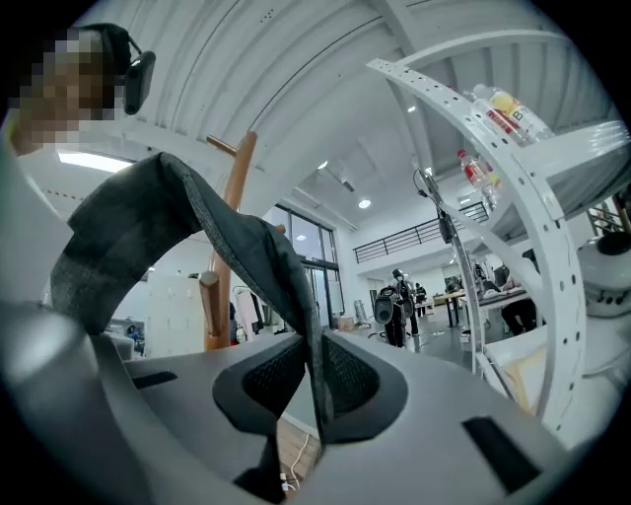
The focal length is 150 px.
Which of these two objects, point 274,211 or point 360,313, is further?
point 360,313

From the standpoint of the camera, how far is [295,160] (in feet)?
4.45

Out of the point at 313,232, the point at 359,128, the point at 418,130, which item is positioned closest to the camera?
the point at 418,130

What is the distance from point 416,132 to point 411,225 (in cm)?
545.6

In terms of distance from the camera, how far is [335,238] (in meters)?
6.23

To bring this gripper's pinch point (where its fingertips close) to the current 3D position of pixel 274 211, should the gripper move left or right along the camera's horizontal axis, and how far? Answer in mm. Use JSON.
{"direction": "left", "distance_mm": 1214}

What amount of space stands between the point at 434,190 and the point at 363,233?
584.1cm

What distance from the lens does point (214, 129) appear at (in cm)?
94.5

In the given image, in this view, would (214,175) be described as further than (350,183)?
No

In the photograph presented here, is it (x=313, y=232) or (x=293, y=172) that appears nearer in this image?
(x=293, y=172)

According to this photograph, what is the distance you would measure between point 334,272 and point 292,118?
523.9 centimetres

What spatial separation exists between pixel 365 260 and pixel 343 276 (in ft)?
3.75

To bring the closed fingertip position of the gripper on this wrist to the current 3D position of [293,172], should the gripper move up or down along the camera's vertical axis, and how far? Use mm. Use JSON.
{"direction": "up", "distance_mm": 924}

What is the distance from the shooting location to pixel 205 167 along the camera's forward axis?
4.118ft

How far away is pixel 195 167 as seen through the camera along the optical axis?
1201 mm

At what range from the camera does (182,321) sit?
1.57m

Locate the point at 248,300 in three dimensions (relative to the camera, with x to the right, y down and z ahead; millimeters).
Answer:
(-1175, 803, 2422)

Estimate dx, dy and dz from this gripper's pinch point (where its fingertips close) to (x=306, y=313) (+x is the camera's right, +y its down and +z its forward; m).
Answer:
(0.000, -0.011, -0.005)

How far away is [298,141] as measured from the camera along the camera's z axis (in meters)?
1.20

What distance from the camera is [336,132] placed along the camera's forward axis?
110.7 centimetres

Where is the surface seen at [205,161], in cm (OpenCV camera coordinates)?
(-113.6, -96.0, 117.5)

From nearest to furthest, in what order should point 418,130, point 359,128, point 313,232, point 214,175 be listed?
point 418,130 → point 359,128 → point 214,175 → point 313,232

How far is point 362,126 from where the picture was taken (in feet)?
3.48

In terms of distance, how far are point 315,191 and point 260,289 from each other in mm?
4984

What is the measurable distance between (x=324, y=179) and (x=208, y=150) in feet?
11.76

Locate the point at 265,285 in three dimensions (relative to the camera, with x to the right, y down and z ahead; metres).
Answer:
(-0.034, 0.021, 0.098)

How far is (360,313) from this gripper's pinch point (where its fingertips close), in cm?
660.1
